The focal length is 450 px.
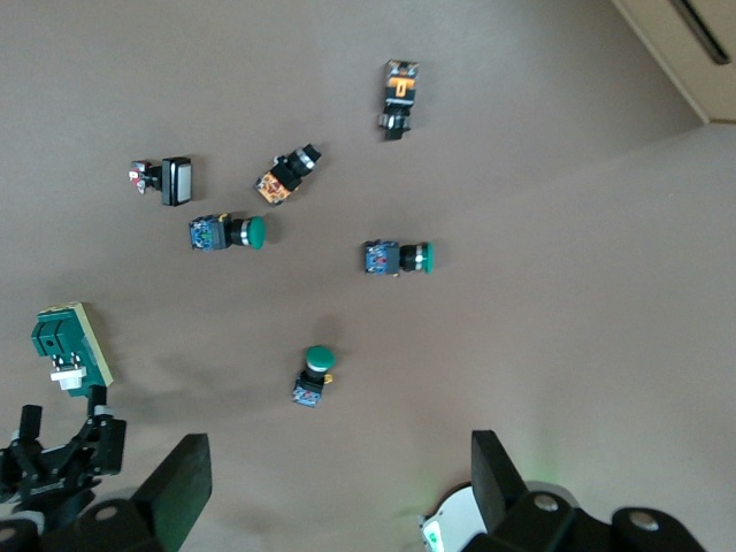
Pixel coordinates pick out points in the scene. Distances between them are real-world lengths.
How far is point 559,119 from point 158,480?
20.01 inches

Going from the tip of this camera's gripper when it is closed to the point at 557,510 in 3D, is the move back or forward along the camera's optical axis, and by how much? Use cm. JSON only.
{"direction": "back", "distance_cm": 6.3}

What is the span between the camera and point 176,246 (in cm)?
53.3

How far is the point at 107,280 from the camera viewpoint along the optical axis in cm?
54.6

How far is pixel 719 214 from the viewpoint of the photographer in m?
0.53

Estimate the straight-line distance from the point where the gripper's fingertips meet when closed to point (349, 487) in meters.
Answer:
0.57

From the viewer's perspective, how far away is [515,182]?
51.2 centimetres

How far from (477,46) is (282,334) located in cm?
40.4

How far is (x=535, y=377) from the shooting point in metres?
0.61

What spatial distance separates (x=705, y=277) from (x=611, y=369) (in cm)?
16.5

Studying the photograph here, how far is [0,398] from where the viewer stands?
0.61 meters

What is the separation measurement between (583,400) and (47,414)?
0.75m

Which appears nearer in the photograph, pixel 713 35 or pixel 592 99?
pixel 713 35

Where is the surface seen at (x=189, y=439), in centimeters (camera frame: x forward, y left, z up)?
(14.2, 5.8, -5.2)

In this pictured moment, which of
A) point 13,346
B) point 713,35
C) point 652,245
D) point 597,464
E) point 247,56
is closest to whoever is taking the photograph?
point 713,35

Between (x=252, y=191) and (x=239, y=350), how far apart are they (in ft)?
0.70

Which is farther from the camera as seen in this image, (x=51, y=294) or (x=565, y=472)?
(x=565, y=472)

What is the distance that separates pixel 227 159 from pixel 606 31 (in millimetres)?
424

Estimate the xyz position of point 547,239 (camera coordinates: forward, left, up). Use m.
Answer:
(0.538, -0.215, 0.046)

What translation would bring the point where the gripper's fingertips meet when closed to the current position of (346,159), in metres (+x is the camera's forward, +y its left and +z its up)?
(0.335, 0.016, 0.193)

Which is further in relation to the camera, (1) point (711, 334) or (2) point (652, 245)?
(1) point (711, 334)

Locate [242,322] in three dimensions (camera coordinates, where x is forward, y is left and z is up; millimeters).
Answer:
(571, 165, -57)

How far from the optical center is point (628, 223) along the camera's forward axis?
1.745 ft

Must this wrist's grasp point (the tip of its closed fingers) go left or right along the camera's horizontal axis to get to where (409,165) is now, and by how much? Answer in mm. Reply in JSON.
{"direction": "right", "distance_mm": 55}

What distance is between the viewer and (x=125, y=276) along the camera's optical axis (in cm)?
54.6

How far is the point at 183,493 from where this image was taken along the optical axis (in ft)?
0.42

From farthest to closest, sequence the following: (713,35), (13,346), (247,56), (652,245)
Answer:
(13,346) > (652,245) > (247,56) > (713,35)
